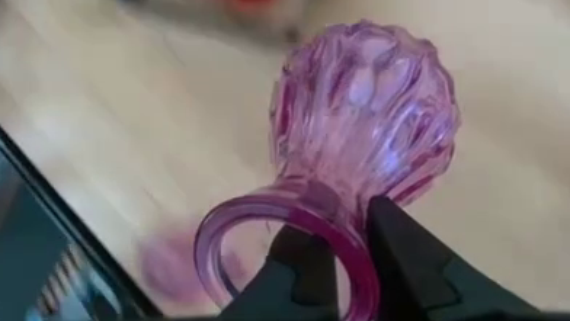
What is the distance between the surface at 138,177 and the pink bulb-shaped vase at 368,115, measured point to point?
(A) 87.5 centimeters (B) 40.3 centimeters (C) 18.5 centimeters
B
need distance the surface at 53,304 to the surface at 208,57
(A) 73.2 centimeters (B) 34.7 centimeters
B
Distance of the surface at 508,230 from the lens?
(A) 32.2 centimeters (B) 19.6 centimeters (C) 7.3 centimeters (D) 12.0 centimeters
A
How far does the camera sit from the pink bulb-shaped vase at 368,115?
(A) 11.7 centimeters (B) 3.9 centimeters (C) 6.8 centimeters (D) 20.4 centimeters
A
